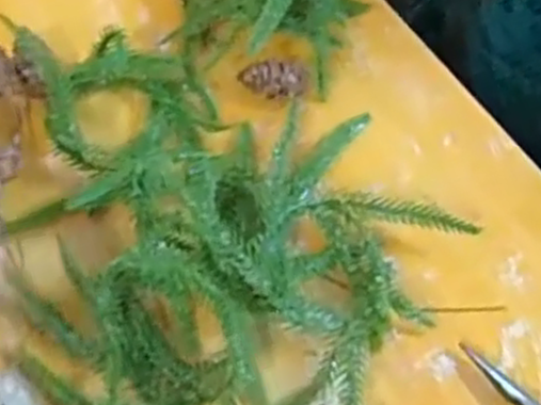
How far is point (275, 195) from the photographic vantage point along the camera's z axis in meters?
0.356

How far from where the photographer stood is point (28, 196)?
386 millimetres

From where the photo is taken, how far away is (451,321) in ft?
1.186

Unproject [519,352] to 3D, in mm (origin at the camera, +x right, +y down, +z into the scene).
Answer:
(107, 64, 351)

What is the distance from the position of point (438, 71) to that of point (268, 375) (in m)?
0.176

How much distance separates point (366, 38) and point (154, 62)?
0.375 ft

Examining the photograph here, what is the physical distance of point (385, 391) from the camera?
35.1 centimetres

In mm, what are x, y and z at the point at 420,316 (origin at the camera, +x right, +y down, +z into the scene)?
(65, 48, 352)

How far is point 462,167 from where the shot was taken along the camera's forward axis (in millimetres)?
388

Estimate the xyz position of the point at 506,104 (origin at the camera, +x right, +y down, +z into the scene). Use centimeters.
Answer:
(17.8, -7.3, 59.3)

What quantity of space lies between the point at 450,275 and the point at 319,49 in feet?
0.419

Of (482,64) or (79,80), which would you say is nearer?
(79,80)

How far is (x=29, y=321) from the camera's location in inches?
14.43

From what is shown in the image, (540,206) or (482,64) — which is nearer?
(540,206)

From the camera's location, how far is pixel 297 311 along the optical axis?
0.341 metres

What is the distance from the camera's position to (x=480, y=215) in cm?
38.3

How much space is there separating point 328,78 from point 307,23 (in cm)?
3.5

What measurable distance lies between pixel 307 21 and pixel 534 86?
239mm

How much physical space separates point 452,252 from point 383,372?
65 mm

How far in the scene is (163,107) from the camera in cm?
40.7
